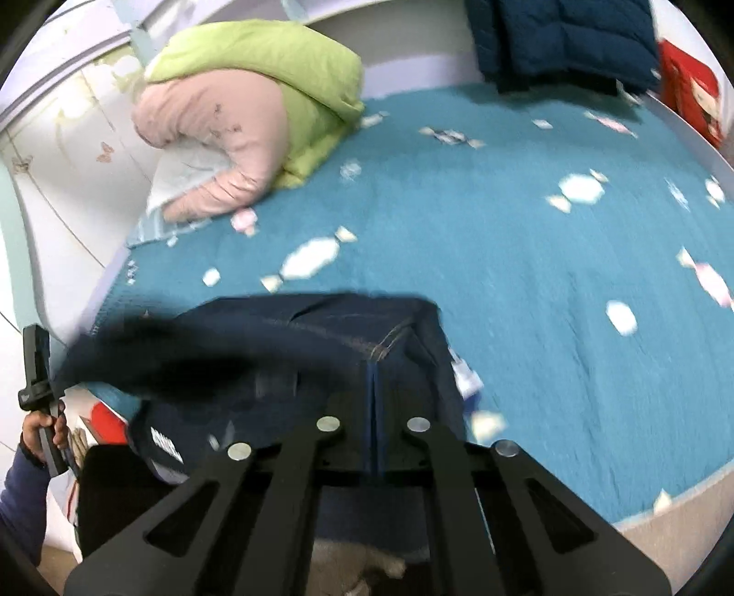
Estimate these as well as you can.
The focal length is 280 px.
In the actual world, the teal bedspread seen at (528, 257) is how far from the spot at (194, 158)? That's roughly 0.764 meters.
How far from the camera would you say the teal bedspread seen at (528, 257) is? 0.319 meters, roughly.
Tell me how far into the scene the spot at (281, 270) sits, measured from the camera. It's 0.452 meters away.
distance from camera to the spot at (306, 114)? The depth is 0.546 meters.
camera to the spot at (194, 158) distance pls Estimated at 0.566 meters.
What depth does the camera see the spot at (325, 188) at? Roughly 0.561 meters from the viewpoint.
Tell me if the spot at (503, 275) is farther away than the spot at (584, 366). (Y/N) Y
